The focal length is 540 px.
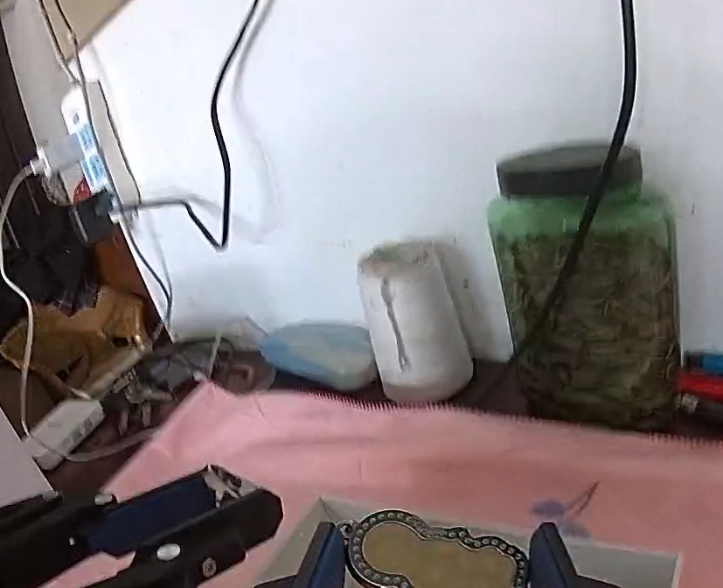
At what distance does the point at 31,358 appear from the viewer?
2.095 metres

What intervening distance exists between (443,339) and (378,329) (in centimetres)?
4.9

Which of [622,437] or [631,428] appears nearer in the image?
[622,437]

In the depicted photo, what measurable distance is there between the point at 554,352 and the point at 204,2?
43.5 centimetres

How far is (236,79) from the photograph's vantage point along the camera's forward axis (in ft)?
1.519

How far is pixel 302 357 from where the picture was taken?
507 millimetres

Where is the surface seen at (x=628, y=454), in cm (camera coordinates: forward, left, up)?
(25.6, -14.4, -8.3)

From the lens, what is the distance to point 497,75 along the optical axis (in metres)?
0.335

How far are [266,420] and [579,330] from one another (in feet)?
0.823

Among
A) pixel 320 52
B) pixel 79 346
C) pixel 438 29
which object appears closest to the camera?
pixel 438 29

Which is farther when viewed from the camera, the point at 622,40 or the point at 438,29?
the point at 438,29

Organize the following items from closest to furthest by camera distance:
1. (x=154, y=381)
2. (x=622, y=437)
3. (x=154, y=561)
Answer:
(x=154, y=561) < (x=622, y=437) < (x=154, y=381)

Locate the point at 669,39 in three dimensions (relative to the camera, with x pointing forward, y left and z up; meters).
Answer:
(0.258, -0.172, 0.163)

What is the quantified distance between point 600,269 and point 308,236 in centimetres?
29.6

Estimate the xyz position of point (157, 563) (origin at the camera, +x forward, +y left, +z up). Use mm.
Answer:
(121, 56, -67)

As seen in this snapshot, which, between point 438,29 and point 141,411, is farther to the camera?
point 141,411

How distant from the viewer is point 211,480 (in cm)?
18.2

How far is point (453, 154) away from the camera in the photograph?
38.1 centimetres

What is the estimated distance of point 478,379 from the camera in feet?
1.369

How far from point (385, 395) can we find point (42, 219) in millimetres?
2547

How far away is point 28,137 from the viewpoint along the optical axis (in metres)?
2.576

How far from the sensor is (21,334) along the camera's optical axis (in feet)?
6.960

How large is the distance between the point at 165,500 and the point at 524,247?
9.01 inches
